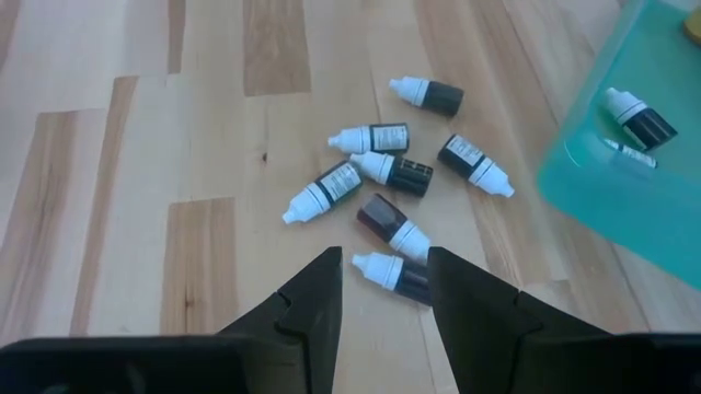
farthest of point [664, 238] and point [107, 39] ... point [107, 39]
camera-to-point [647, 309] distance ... 193 mm
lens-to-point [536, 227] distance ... 210 mm
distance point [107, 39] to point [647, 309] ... 389 mm
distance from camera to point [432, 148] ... 229 mm
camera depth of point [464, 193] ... 217 mm
